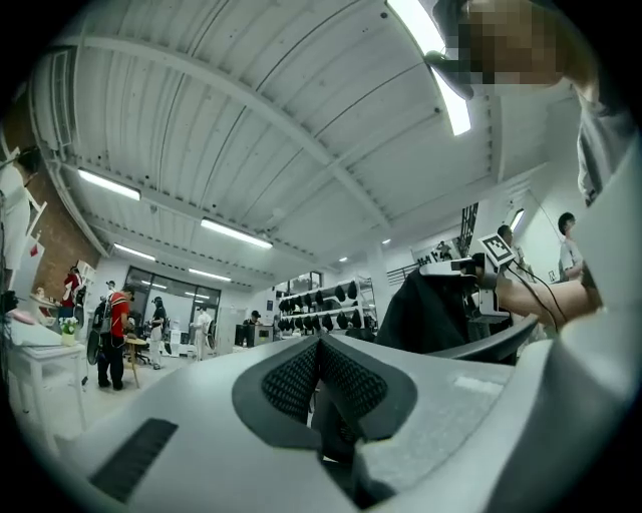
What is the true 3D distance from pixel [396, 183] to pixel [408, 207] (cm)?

Around 65.5 cm.

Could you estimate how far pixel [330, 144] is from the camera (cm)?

Somewhere near 146.1 cm.

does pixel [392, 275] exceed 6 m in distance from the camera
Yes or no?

yes

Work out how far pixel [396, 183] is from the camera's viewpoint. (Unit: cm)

Roughly 194.1 cm.

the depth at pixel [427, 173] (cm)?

Roughly 172.8 cm.

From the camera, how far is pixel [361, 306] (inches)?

Its depth is about 83.7 in.

